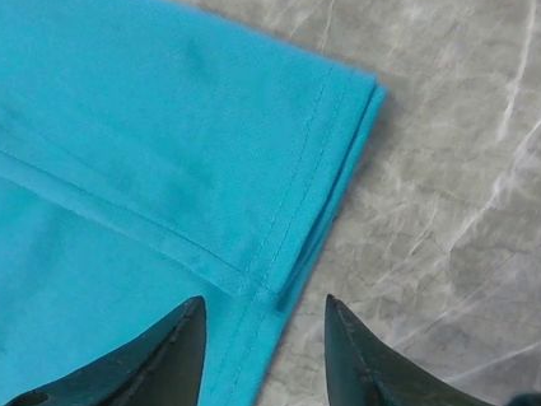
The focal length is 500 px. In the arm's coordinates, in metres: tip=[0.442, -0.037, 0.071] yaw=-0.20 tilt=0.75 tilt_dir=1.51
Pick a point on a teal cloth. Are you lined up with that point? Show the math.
Teal cloth: at (94, 154)
Spot straight below the gripper: (287, 276)
Offset right in the picture ≈ -0.082 m
Offset up in the picture ≈ 0.050 m
Picture right, in the arm's axes = (cos(yaw), sin(yaw)) = (cos(-0.20), sin(-0.20)) = (0.980, -0.199)
Picture up, in the arm's axes = (-sin(yaw), cos(yaw)) = (0.199, 0.980)
Move = offset right · picture right + offset up · picture up = -0.082 · (0.980, -0.199) + 0.050 · (0.199, 0.980) = (-0.070, 0.065) m
Goal = tip + move = (0.442, -0.037) + (-0.070, 0.065) = (0.372, 0.028) m
Length of the move = √((-0.070)² + 0.065²) = 0.096 m
Lined up (within 0.02 m)? 0.096 ≥ 0.02, so no
